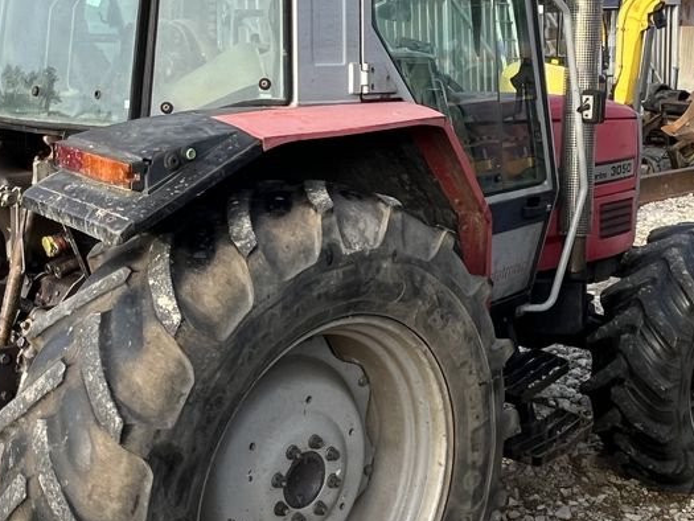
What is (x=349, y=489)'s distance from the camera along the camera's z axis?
8.16ft

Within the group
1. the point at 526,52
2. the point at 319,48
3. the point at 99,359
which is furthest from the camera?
the point at 526,52

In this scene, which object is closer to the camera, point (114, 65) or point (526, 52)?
point (114, 65)

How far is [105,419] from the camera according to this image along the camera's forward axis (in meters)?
1.83

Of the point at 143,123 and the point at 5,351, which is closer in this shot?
the point at 143,123

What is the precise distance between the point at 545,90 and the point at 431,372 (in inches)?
48.8

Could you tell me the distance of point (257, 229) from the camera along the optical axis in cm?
204

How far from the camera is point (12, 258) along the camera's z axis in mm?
2436

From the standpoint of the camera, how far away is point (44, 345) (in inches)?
76.8

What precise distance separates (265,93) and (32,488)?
3.44 feet

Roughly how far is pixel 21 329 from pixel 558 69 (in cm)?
245

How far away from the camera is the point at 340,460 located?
2430mm

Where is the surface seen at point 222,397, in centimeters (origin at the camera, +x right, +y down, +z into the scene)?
(-25, 27, 195)

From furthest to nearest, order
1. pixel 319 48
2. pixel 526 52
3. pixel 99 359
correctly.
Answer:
pixel 526 52 > pixel 319 48 > pixel 99 359

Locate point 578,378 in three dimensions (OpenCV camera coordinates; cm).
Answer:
(112, 57, 477)

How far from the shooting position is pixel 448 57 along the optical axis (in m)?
2.90

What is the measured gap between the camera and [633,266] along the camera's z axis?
141 inches

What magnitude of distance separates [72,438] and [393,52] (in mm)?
1373

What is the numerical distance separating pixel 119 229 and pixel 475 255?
1326mm

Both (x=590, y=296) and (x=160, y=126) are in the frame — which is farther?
(x=590, y=296)

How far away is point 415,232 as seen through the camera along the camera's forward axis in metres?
2.32

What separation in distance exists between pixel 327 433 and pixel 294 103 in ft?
2.66

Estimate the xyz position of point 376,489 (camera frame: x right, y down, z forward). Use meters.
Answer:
(0.08, 0.61, 2.60)
